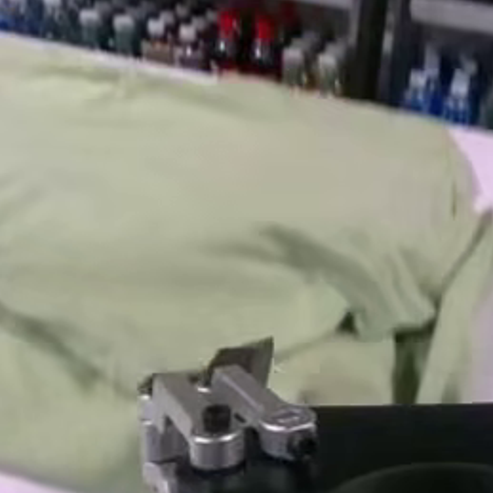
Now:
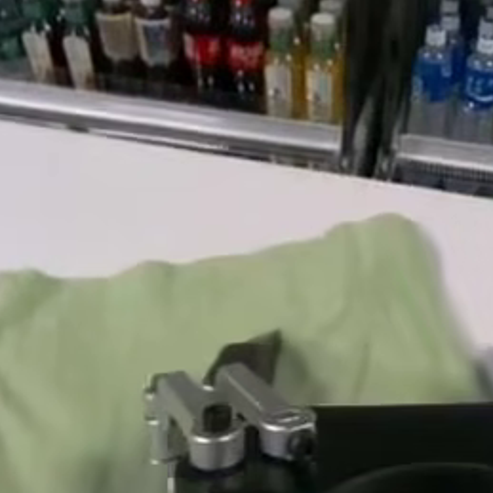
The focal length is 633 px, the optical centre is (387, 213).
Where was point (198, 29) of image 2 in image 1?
[224, 60]
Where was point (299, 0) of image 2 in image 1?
[308, 44]
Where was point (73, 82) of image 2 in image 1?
hidden
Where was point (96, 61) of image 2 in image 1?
hidden
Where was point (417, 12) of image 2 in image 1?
[404, 63]
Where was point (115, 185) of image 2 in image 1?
[194, 93]
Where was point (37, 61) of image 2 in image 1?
hidden
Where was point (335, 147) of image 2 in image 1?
hidden
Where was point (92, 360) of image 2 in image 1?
[187, 155]
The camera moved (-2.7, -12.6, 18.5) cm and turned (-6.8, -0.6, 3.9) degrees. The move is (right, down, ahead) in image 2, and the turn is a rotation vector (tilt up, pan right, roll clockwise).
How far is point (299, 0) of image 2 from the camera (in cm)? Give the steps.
Same point in image 1: (308, 44)
Lens distortion: small
Without the rotation = (308, 44) rotated by (6.8, 0.6, -3.9) degrees = (297, -33)
Parallax in y = -33 − 0 = -33 px
Pixels from centre = -33 − 213 = -246 px
Depth = (focal length × move down − pixels from centre × move ahead) / parallax = (633 × (-12.6) − (-246) × 18.5) / (-33) = (-7975.8 − (-4551)) / (-33) = -3424.8 / (-33) = 103.8 cm
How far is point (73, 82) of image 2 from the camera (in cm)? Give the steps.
Same point in image 1: hidden, so can't triangulate
Depth ≈ 111.7 cm
